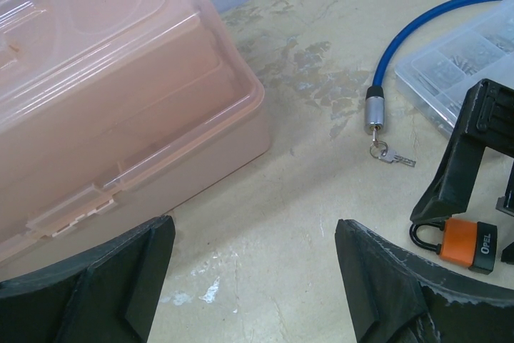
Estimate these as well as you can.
Reading this image like a line of English text, which would you reach first, the small key located at (388, 156) or the orange padlock located at (468, 246)? Answer in JSON.
=> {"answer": "the small key"}
To grab the small key located at (388, 156) from the side while staying clear of the orange padlock located at (468, 246), approach from its left or right side, camera's view? Answer in JSON.
=> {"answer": "left"}
Relative to the pink toolbox located at (113, 86), is steering to the right a move away from or toward it? Answer in JSON.
=> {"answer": "away from"}
If paint floods the photo upward from the bottom, does the small key located at (388, 156) stay clear of it longer than the orange padlock located at (468, 246)? Answer in JSON.
=> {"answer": "yes"}
If a scanner read this picture from top to bottom, which of the small key located at (388, 156) or the orange padlock located at (468, 246) would get scanned last? Answer in JSON.
=> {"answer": "the orange padlock"}
